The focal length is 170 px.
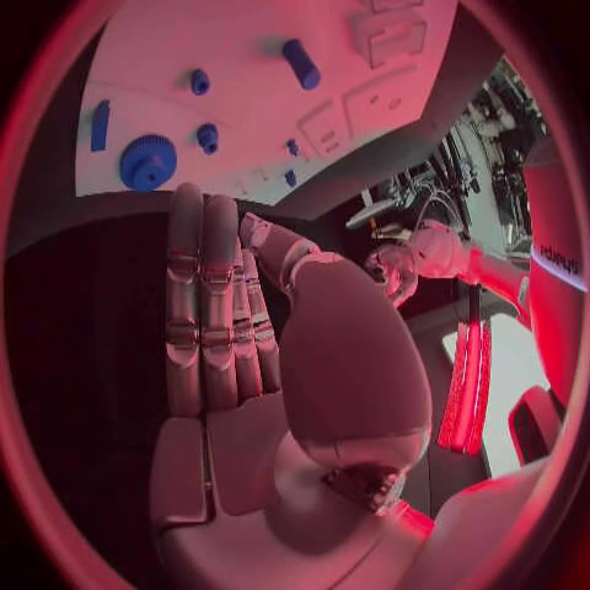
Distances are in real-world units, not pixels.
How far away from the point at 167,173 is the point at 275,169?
18.4 centimetres

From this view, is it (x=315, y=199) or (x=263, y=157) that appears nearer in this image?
(x=263, y=157)

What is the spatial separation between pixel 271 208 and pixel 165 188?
0.28 m

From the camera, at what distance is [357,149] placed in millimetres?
278

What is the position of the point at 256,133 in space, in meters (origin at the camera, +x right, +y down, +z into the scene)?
(-0.042, -0.157, 0.162)

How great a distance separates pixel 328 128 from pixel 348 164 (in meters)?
0.18

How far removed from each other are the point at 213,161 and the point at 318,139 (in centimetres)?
15.6

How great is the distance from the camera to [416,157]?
1.336ft

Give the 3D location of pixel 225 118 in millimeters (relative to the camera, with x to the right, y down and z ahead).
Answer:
(-65, -141, 122)

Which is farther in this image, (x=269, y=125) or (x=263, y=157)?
(x=263, y=157)

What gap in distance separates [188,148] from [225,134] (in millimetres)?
42

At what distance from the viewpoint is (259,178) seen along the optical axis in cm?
26.5

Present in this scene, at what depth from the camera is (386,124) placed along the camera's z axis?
8.24 inches

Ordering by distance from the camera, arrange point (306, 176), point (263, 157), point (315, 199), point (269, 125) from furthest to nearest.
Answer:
point (315, 199) > point (306, 176) > point (263, 157) > point (269, 125)

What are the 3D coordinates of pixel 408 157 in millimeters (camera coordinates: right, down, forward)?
(391, -363, 393)

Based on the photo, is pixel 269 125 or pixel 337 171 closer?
pixel 269 125

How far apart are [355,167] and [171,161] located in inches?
16.47

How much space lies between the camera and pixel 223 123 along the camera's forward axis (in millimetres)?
127

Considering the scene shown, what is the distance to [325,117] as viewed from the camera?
0.550ft

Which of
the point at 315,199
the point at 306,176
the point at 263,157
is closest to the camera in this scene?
the point at 263,157

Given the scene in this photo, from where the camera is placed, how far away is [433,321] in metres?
1.81

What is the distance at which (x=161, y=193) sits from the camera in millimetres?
162

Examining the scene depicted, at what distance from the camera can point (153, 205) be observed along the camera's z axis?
0.17 m
